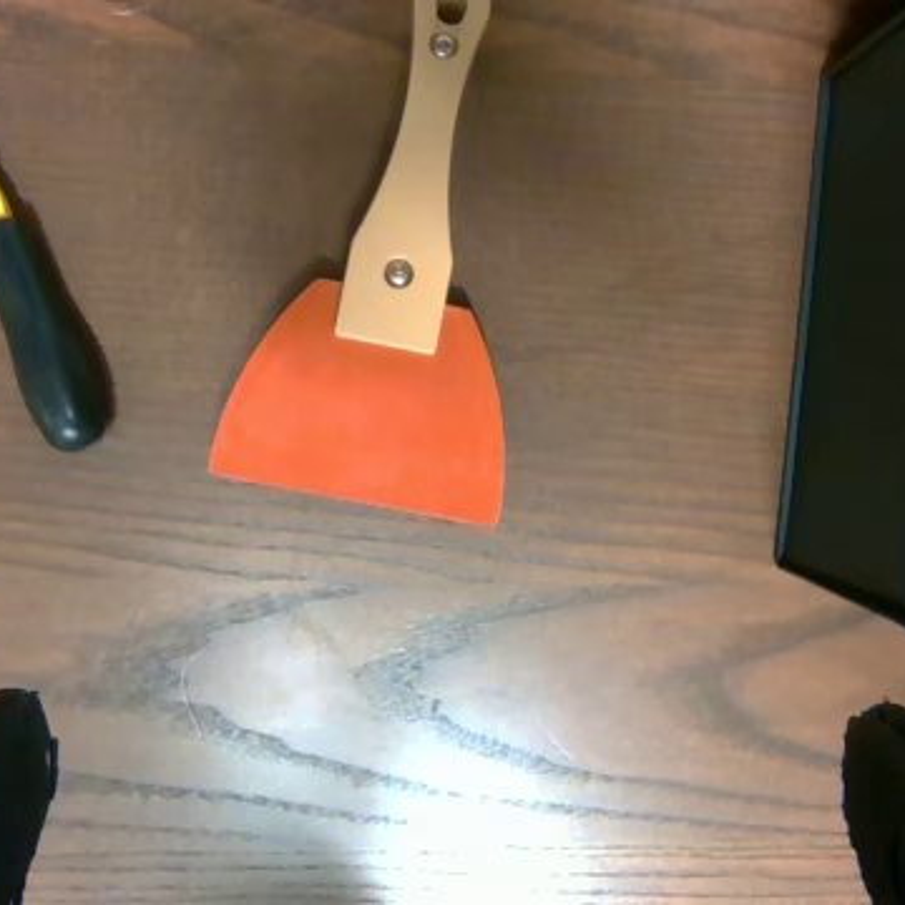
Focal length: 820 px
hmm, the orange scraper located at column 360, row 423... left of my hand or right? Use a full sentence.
To center on the orange scraper located at column 360, row 423, the arm must translate left.

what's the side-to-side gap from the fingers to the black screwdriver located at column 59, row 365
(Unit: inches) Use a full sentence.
The lateral shift required before the jaws line up with the black screwdriver located at column 59, row 365 is 5 in to the left.

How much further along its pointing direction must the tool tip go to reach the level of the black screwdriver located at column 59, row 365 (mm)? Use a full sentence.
Only counting the approach direction, the black screwdriver located at column 59, row 365 is forward of the fingertip plane by 171 mm.

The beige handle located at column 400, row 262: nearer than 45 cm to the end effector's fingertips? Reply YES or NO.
YES.

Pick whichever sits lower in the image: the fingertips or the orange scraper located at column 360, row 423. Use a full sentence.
In the image, the fingertips appear lower than the orange scraper located at column 360, row 423.

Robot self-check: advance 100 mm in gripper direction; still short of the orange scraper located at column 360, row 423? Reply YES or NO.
YES.

